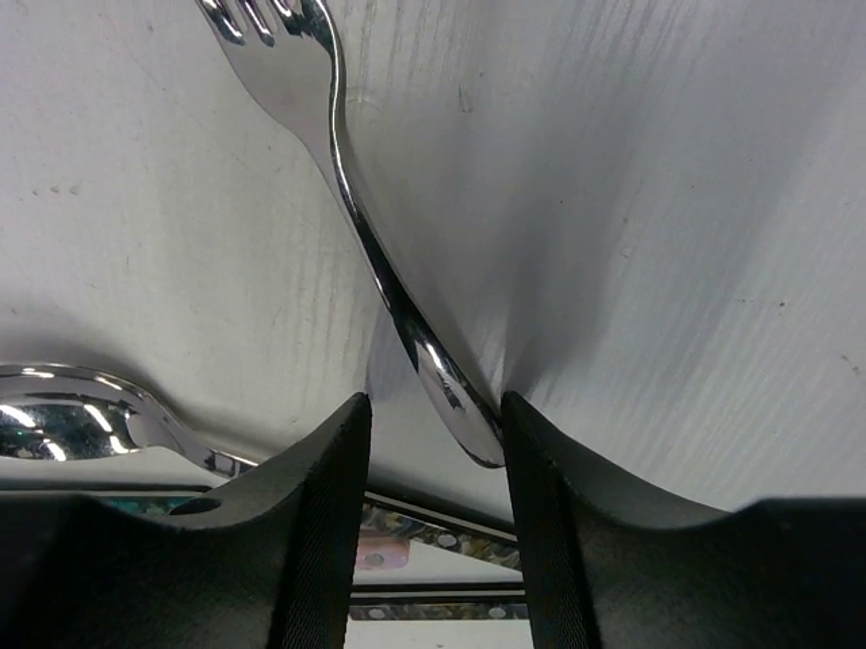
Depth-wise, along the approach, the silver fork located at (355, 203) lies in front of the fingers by 1.8 cm.
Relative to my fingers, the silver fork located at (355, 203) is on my left.
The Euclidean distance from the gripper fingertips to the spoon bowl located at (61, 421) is 10.1 cm.
